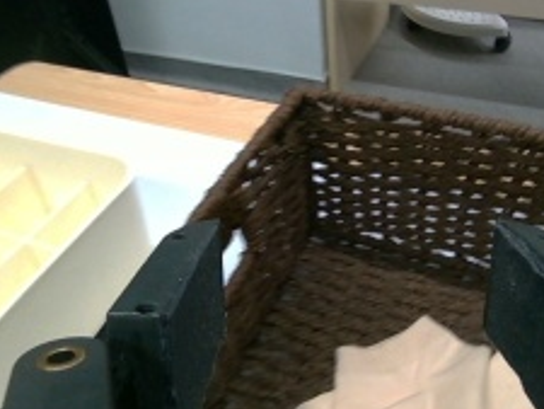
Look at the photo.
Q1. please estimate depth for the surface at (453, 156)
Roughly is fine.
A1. 29 cm.

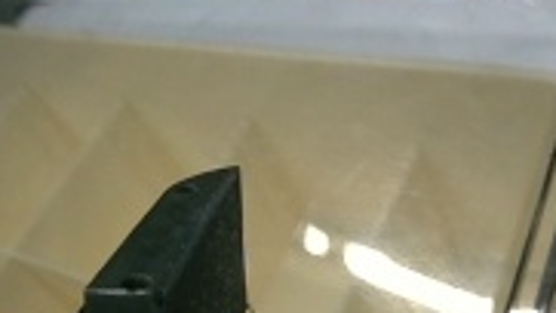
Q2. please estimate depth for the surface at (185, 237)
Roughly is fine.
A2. 8 cm.

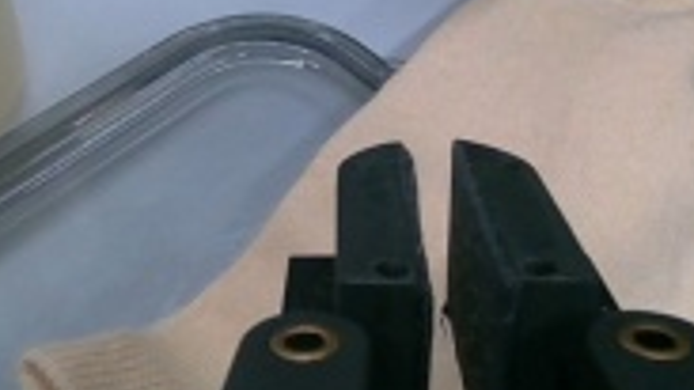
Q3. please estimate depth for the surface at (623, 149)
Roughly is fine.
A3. 14 cm.

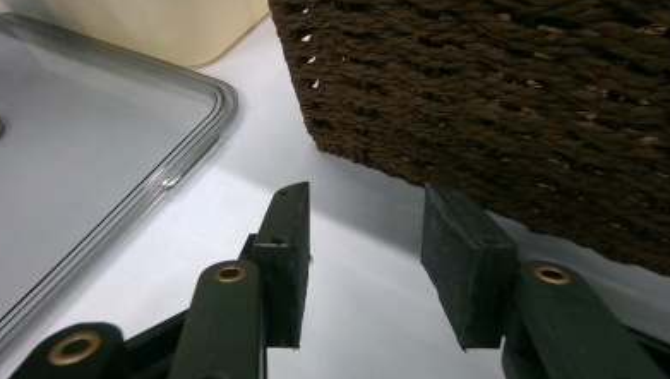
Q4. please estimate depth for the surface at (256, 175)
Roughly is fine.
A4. 19 cm.

